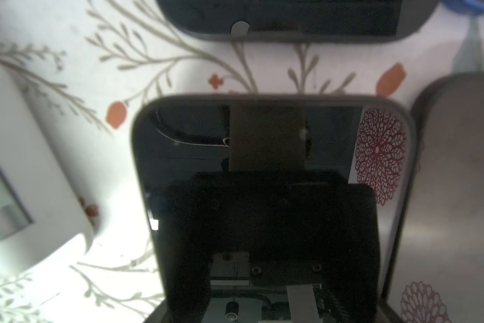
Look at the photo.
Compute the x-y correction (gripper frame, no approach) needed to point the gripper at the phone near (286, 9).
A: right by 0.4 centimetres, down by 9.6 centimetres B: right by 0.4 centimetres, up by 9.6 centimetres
B: right by 0.4 centimetres, up by 9.6 centimetres

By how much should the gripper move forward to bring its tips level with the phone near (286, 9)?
0.6 centimetres.

